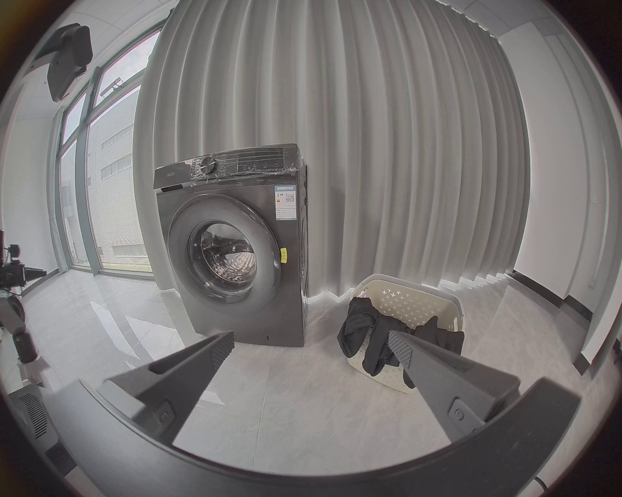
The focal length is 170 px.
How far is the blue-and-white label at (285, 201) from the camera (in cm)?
52.5
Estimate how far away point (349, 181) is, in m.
0.884
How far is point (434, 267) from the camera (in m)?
1.108
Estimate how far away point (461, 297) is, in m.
0.998
